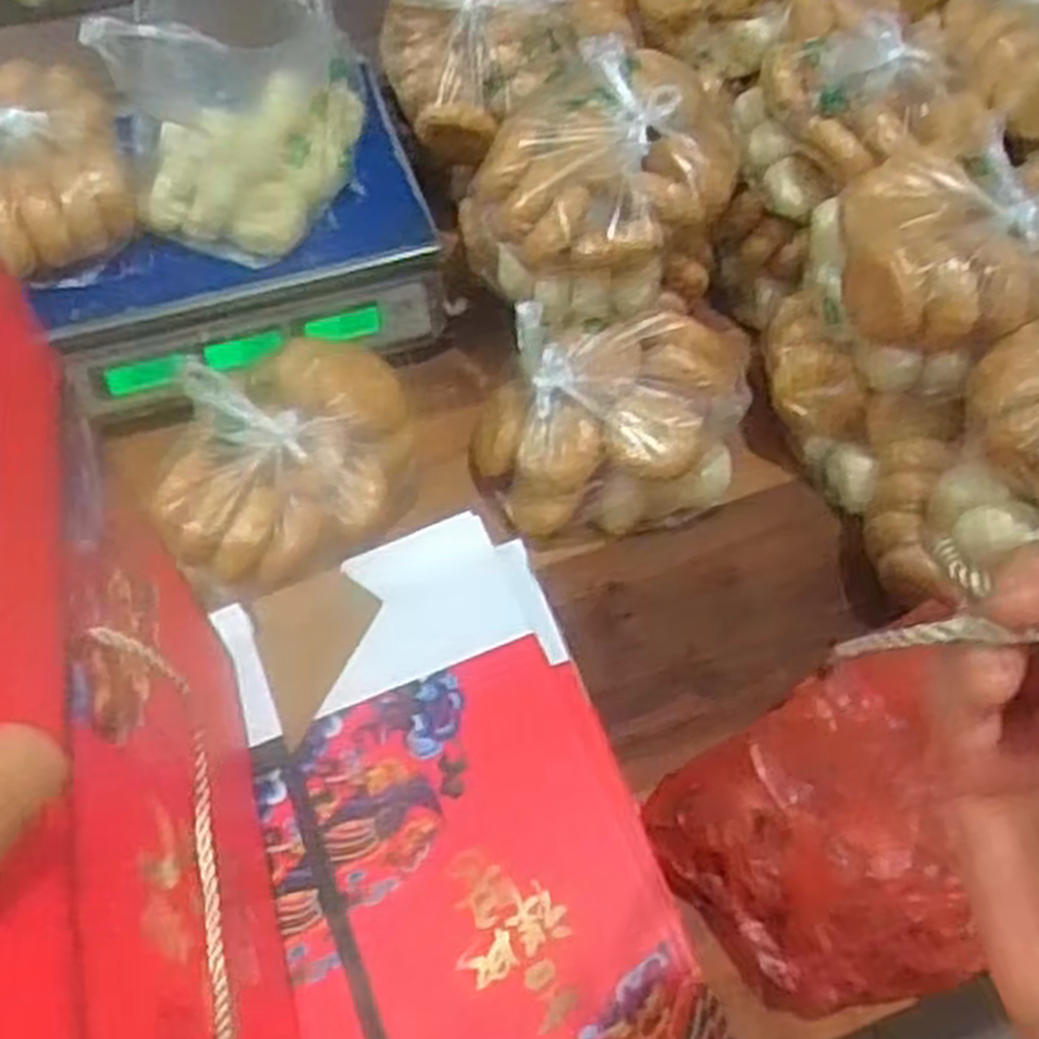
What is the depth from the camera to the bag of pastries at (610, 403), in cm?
79.6
